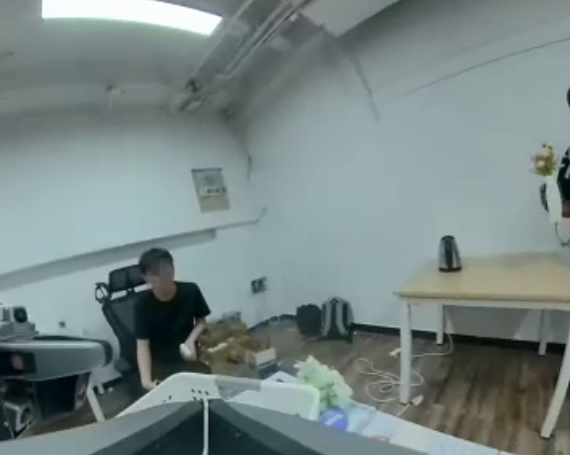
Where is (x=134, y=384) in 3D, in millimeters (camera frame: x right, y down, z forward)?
(-915, 998, 1137)

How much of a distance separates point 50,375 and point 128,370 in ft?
4.60

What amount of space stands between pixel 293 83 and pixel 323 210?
1.51 metres

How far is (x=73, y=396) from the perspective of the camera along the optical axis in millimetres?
143

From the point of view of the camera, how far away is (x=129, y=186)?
2296 millimetres

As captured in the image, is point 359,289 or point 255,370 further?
point 359,289

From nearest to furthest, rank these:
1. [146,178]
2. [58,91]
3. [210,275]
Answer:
1. [58,91]
2. [146,178]
3. [210,275]

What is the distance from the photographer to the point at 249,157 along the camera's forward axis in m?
3.46

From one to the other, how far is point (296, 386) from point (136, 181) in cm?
272.0

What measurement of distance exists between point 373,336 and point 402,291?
4.303 feet

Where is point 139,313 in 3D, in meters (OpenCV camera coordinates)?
(-0.811, 0.478, 1.155)

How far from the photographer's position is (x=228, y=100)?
3227 mm

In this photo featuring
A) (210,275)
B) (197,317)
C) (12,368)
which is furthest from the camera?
(210,275)

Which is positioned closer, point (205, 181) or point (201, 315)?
point (201, 315)

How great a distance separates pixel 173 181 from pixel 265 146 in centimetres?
127.9

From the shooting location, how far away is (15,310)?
0.470 feet

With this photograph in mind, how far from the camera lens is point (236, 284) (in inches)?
118.62

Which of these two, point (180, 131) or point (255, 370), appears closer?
point (255, 370)

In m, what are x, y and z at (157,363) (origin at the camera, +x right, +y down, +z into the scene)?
(-0.722, 0.801, 1.151)

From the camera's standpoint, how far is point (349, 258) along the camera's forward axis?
105.54 inches

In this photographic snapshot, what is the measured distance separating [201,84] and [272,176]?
1.38 meters

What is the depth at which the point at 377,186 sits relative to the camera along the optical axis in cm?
243.0

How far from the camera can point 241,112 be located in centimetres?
342.6
